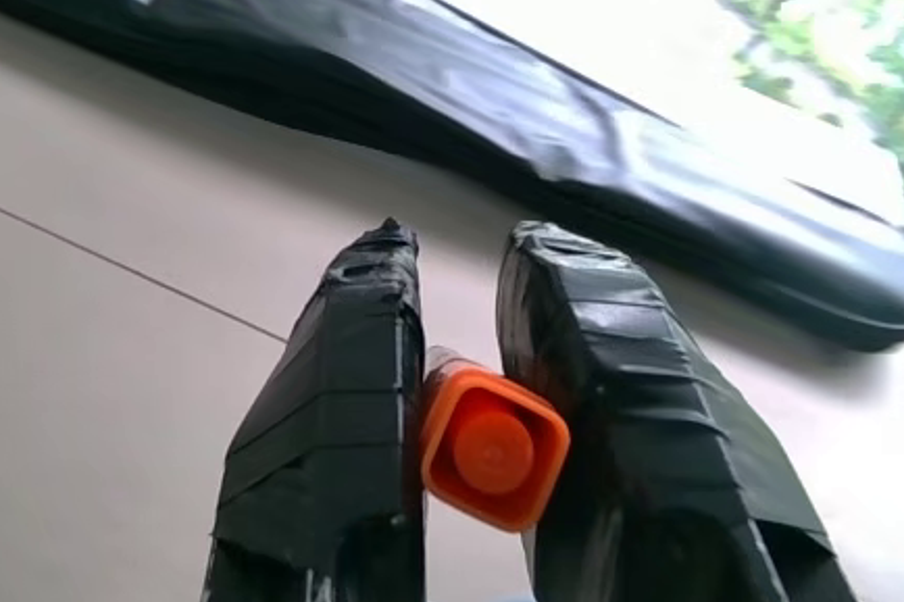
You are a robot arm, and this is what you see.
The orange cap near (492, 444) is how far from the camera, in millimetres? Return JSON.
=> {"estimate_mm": 65}
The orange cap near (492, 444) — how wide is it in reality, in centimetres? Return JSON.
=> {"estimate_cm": 1.2}
